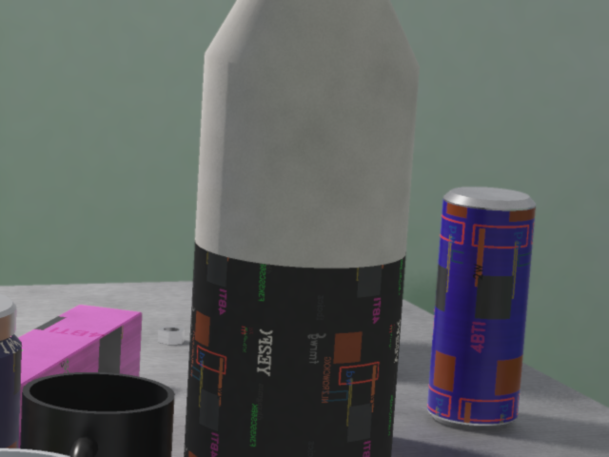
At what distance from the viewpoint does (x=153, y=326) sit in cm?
128.9

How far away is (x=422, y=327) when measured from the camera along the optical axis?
1332 mm

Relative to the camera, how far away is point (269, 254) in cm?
75.0

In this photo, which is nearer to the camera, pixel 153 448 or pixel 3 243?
pixel 153 448

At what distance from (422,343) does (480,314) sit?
0.22 m

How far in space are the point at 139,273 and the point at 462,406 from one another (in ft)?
8.53

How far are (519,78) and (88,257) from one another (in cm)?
89.7

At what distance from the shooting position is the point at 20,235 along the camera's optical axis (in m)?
3.61

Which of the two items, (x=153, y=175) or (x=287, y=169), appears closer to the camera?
(x=287, y=169)

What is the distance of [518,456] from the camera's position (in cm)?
104.6

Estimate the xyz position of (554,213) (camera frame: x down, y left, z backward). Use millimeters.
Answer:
(-29, -490, -3728)

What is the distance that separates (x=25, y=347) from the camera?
104.1 cm

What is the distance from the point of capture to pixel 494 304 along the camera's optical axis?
107.3cm

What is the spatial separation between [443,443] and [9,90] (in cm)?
260.3

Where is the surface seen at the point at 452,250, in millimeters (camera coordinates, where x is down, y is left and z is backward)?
(13, -84, -1077)

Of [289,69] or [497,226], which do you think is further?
[497,226]

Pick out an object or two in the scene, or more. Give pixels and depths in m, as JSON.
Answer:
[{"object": "nut", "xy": [170, 335], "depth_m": 1.239}]

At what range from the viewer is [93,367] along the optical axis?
3.504 feet
